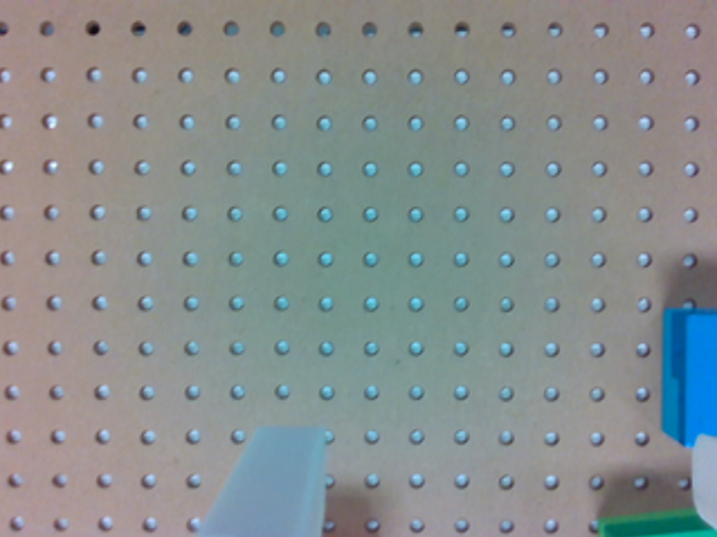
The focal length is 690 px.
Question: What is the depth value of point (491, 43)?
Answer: Somewhere near 38.0 centimetres.

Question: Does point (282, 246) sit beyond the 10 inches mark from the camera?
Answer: yes

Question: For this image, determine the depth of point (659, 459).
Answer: Estimated at 39.2 centimetres.

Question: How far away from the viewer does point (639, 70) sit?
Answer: Close to 38.1 centimetres.

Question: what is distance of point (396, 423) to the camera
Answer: The camera is 39.0 centimetres from point (396, 423).

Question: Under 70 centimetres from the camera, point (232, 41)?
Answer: yes

